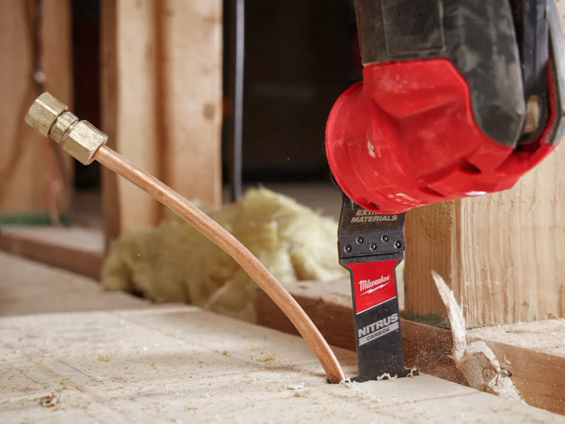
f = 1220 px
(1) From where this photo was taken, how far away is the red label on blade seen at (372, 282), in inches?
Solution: 34.8in
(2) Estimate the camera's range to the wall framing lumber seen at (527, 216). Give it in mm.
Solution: 941mm
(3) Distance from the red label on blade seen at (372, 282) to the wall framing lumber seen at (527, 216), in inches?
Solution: 5.6in
